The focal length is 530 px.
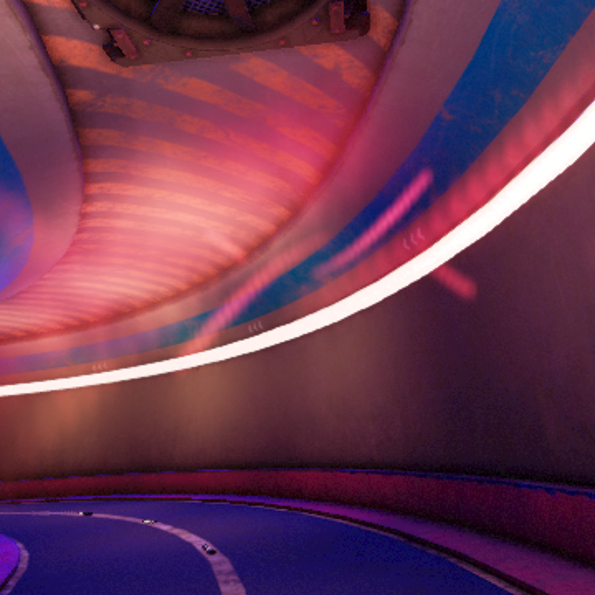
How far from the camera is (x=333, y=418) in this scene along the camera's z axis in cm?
2430

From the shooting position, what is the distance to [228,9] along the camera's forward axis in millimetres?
10660

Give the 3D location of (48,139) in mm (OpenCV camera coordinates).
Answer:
(-6618, -4270, 14169)

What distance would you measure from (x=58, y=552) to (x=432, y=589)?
1251cm

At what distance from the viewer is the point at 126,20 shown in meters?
10.5

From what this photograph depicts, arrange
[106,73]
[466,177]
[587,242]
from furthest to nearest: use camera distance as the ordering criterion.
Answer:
[466,177] > [106,73] > [587,242]

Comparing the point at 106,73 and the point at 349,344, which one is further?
the point at 349,344

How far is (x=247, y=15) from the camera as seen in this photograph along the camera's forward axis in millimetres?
10782

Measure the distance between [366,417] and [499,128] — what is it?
13.3m

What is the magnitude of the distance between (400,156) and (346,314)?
34.1 ft

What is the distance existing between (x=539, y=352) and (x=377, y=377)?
947cm

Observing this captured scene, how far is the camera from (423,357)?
18078 millimetres

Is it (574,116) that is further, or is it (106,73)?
(106,73)

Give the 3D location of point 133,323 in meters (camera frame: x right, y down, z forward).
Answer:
(-10.84, 1.55, 35.96)

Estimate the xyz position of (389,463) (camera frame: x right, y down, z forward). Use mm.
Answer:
(3496, 6148, 20248)

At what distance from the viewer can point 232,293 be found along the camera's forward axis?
96.6ft

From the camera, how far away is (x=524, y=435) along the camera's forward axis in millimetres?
13058

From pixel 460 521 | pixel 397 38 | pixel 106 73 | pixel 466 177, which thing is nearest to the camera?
pixel 397 38

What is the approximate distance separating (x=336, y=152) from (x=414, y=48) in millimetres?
5839

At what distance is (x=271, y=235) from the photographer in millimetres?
23783

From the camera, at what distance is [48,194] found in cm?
1684

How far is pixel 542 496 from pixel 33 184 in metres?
15.8

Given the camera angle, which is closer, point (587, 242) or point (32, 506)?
point (587, 242)
